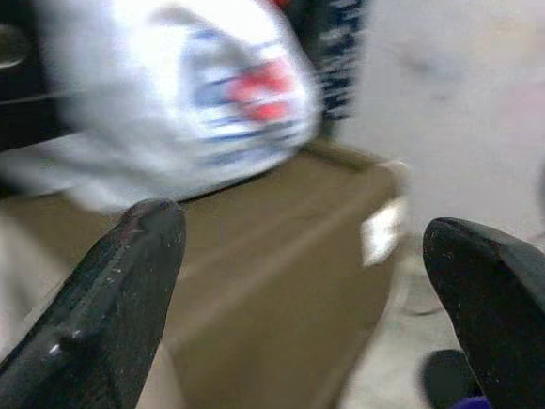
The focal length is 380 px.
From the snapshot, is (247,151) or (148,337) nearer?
(148,337)

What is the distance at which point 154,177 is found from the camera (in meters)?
0.37

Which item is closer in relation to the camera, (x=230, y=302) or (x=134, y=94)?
(x=230, y=302)

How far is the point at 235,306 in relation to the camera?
282 mm

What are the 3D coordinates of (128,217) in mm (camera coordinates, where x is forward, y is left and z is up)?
(87, 32, -3)

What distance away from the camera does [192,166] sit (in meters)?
0.38

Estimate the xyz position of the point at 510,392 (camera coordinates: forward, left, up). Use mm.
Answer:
(69, -43, -34)

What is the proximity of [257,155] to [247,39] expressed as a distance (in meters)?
0.12

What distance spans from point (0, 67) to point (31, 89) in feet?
0.08

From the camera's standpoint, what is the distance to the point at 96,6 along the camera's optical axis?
0.32 m

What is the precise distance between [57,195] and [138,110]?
4.50 inches

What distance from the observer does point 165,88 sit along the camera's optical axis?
0.35m

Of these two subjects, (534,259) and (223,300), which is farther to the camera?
(223,300)

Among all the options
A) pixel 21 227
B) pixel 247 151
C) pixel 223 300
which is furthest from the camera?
pixel 247 151

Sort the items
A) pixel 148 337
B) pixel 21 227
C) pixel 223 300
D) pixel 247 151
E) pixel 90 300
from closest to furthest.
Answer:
pixel 90 300 < pixel 148 337 < pixel 223 300 < pixel 21 227 < pixel 247 151

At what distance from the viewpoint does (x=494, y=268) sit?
7.2cm

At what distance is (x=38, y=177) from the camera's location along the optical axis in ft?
1.18

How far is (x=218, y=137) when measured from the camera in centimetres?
39.1

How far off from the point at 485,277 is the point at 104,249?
73 mm

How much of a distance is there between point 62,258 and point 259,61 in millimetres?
264

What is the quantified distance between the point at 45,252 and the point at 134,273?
11.16 inches

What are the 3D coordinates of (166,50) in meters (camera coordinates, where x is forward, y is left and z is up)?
(0.353, 0.097, 0.142)

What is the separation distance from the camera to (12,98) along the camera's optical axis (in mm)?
310
